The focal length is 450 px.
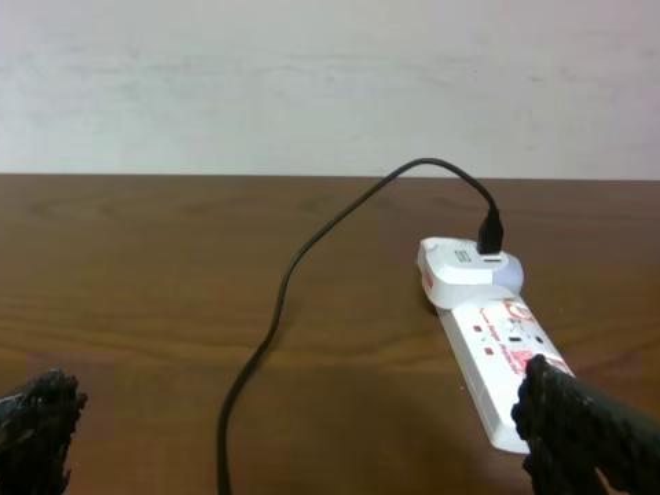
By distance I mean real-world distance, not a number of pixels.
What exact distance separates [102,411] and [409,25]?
50.9cm

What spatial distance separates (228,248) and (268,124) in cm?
21.1

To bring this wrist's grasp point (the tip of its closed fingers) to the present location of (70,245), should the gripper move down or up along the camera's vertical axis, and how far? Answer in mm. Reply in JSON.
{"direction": "up", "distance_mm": 37}

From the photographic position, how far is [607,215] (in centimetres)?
53.7

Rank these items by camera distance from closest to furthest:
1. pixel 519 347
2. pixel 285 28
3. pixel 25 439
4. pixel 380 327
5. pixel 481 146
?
pixel 25 439
pixel 519 347
pixel 380 327
pixel 285 28
pixel 481 146

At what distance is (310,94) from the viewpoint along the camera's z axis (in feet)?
1.86

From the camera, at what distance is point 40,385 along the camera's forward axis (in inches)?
3.22

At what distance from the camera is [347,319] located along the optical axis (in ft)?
1.20

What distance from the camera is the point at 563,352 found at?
1.129 ft

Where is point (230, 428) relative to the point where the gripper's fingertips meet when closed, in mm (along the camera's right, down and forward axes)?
(-53, 78, 178)

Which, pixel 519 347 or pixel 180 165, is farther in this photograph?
pixel 180 165

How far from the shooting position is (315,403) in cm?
29.2

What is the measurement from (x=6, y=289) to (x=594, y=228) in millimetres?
594

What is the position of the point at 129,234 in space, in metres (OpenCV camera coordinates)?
(-0.217, -0.014, 0.463)

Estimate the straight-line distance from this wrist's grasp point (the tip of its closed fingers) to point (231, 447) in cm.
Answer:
19.3

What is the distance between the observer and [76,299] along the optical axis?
0.37 m

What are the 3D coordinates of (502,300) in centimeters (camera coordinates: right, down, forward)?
(12.2, 3.8, 33.3)

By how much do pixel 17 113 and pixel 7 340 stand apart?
374mm

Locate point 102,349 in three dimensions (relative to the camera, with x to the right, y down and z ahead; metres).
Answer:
(-0.172, 0.077, 0.321)

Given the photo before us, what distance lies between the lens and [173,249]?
443 mm

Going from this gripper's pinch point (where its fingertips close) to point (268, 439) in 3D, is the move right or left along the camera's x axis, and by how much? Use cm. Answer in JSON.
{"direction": "left", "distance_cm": 2.8}

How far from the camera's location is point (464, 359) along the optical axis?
1.028 ft

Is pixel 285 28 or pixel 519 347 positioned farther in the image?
pixel 285 28

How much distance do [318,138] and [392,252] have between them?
22.2cm

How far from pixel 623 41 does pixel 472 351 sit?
1.580ft

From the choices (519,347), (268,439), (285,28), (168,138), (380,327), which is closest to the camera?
(268,439)
